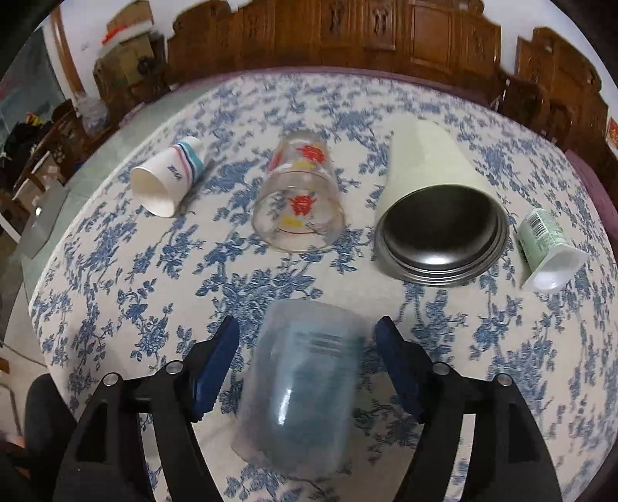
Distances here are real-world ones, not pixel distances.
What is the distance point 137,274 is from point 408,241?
25.1 centimetres

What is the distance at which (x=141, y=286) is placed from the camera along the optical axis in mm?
188

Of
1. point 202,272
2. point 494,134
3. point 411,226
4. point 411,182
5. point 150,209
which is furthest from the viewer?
point 494,134

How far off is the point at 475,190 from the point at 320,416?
0.427 feet

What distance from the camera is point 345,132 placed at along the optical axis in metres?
0.289

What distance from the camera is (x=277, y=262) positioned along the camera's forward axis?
188mm

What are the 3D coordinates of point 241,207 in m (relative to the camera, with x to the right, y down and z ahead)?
(-0.065, -0.052, 0.226)

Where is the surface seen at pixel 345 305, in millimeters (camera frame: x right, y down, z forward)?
(26, 32, 164)

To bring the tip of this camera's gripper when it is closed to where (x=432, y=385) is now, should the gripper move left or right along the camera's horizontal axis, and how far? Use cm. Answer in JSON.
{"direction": "right", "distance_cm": 4.1}

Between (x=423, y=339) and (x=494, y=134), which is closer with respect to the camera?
(x=423, y=339)

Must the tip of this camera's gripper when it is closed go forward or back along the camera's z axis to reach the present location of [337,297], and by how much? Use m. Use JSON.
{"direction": "forward", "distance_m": 0.039}

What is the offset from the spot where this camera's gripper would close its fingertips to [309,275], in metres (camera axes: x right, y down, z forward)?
(0.001, -0.025, 0.050)

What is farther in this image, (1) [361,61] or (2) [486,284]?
(1) [361,61]

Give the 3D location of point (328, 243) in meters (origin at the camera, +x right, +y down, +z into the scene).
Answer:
(0.017, -0.014, 0.192)

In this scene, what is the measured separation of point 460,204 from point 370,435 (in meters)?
0.169

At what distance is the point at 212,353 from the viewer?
8.3 cm

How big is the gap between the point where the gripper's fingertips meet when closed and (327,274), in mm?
57

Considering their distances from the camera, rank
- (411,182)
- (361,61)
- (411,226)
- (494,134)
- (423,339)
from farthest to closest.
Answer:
(361,61) → (494,134) → (411,226) → (423,339) → (411,182)

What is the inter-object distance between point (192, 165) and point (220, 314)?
172 mm

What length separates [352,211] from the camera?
0.689ft

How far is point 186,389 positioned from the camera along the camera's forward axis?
6.4cm

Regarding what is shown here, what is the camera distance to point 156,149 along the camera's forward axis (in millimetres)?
344

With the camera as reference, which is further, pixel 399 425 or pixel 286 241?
pixel 286 241

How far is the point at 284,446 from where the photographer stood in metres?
0.084

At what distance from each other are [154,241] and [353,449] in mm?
260

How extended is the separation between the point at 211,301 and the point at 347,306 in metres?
0.104

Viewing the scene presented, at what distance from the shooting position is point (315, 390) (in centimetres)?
8.7
